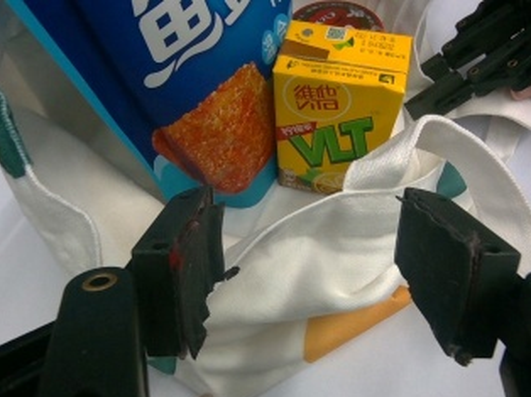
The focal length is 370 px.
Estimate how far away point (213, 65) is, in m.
0.164
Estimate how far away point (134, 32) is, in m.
0.128
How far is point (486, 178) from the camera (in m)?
0.172
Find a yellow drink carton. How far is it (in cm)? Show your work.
Pixel: (342, 65)
Endpoints: (274, 102), (395, 118)
Apparent span = √((395 - 274)² + (118 - 102)²) = 122 px
Physical span ≈ 6.2 cm
Depth = focal length × physical span / apparent span = 370 × 6.2 / 122 = 18.8 cm
